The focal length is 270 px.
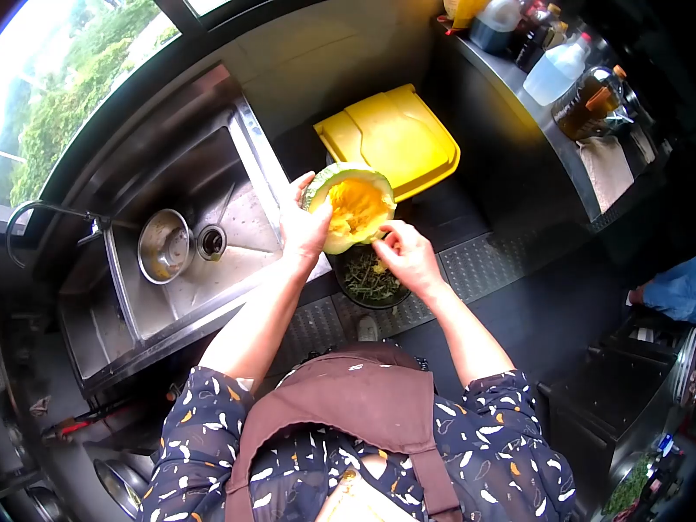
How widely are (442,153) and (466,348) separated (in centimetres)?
65.6

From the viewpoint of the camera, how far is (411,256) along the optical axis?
379mm

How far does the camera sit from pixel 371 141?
77.6 centimetres

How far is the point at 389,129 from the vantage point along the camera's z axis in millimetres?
780

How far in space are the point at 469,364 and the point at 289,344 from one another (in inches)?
47.06

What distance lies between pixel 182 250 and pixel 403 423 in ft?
2.837

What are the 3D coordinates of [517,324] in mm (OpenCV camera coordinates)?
(978, 347, 1274)

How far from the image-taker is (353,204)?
506mm

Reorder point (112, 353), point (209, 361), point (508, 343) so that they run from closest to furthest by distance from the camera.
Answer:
point (209, 361), point (112, 353), point (508, 343)

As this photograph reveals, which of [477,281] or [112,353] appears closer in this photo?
[112,353]

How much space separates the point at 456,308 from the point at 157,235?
2.998 feet

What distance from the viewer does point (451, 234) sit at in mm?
1326

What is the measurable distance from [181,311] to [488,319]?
143.4 centimetres

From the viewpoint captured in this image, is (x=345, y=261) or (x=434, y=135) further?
(x=345, y=261)

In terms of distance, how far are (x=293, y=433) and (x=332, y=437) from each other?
0.113 feet

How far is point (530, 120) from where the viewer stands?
0.538 meters

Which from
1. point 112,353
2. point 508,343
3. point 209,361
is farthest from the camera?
point 508,343

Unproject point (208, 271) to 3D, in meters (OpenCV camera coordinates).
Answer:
(-0.453, 0.029, 0.785)

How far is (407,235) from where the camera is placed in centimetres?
39.5

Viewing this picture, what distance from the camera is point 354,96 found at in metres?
0.885

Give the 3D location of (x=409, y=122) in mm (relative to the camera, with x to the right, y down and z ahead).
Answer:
(206, -455, 780)

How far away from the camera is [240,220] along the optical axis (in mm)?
778

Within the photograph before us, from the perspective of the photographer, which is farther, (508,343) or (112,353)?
(508,343)
